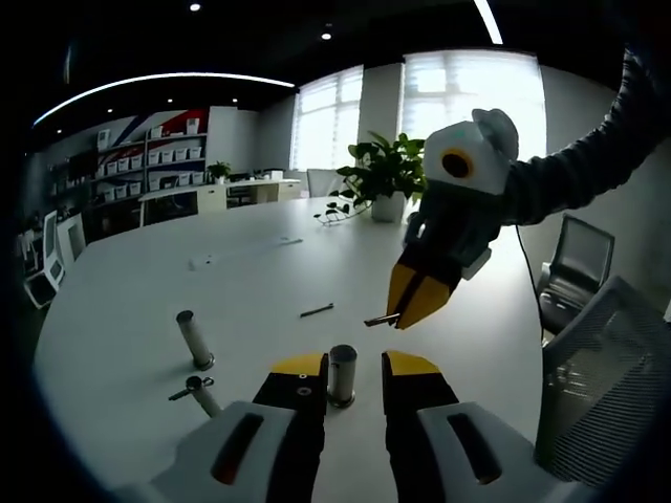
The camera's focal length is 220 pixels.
Prompt: As seen in the photo, which lies farther from the camera: the loose cotter pin seen at 316,310 or pixel 375,445?
Options: the loose cotter pin seen at 316,310 | pixel 375,445
Response: the loose cotter pin seen at 316,310

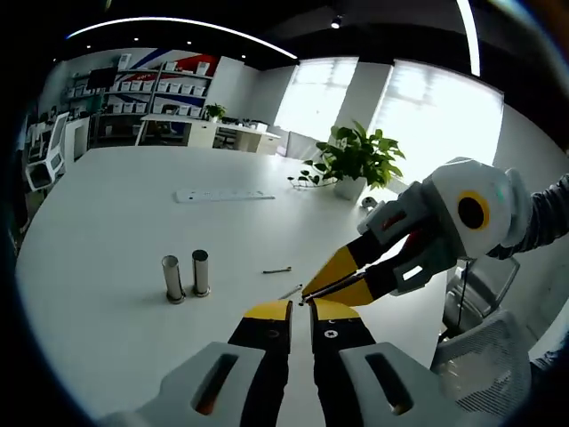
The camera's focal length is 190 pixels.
Prompt: As seen in the photo, which lies farther from the camera: pixel 424,340 or pixel 201,72?
Options: pixel 424,340 | pixel 201,72
Response: pixel 201,72

